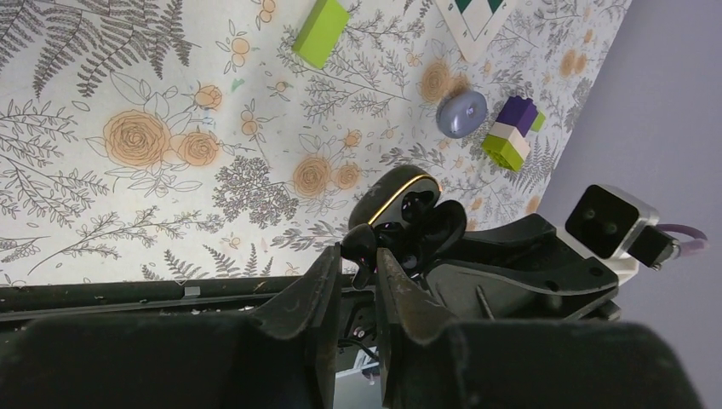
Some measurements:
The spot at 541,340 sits 32 mm from the camera.
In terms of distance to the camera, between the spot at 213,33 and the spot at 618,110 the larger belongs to the spot at 618,110.
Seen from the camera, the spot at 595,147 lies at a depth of 625 mm.
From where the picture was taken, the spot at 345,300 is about 441 mm away.
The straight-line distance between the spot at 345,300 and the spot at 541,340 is 422 mm.
